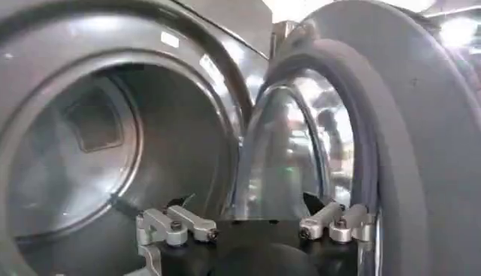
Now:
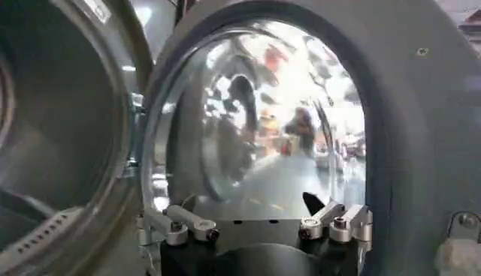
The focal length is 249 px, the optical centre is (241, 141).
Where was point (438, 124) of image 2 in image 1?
out of view
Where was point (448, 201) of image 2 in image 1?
out of view
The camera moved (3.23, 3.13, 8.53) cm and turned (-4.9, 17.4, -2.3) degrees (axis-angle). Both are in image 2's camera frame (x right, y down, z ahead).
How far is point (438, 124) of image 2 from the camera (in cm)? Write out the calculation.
Same point in image 1: out of view, so can't triangulate
Estimated depth ≈ 15.1 cm
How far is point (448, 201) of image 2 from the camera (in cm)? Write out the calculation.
Same point in image 1: out of view, so can't triangulate
Estimated depth ≈ 15.2 cm
